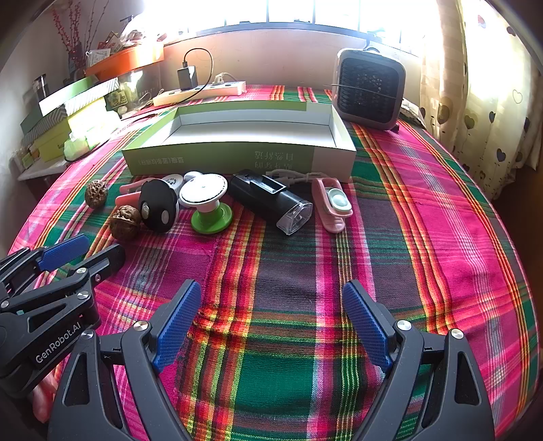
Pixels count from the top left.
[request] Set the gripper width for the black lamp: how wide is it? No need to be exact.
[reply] approx. 3cm
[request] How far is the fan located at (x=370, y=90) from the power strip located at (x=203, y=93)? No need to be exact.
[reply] approx. 38cm
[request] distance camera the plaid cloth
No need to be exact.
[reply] approx. 18cm
